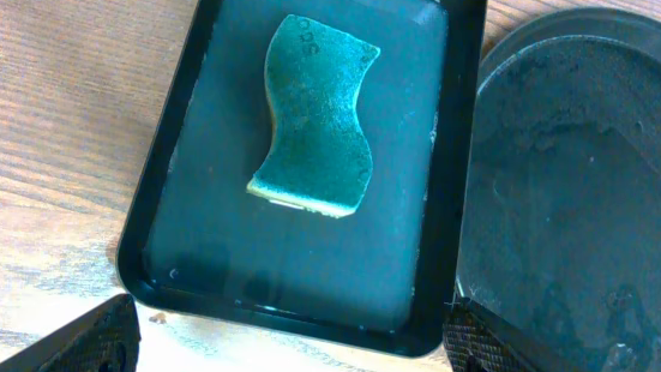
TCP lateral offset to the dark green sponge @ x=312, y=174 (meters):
0.012 to the right
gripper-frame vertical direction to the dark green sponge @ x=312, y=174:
down
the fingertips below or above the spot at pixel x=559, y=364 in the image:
above
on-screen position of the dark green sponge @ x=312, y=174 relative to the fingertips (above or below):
above
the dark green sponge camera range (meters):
0.228
